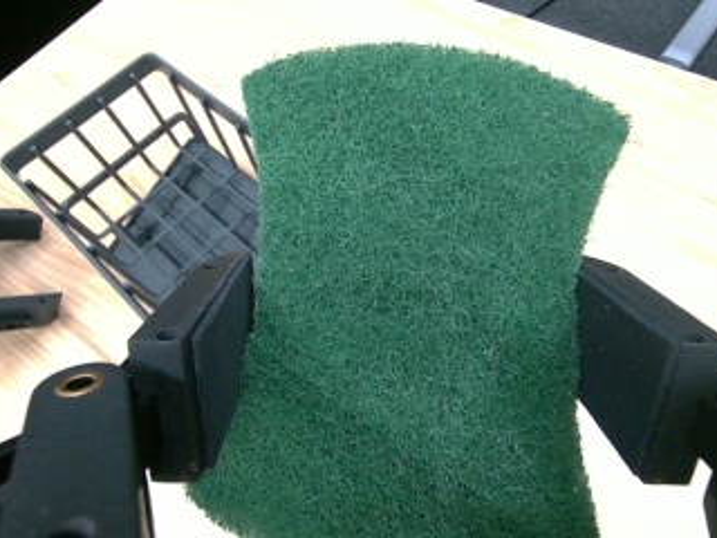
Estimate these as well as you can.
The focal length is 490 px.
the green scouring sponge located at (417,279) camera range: 8.6 cm
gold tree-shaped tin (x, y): gold tree-shaped tin not found
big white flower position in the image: not in the image
